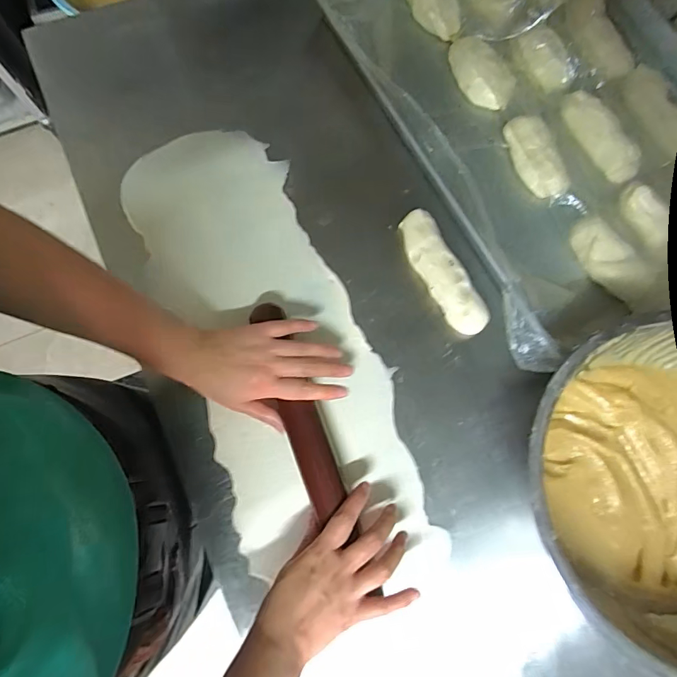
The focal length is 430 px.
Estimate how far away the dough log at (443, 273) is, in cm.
50.6
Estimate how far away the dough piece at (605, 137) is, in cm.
55.3
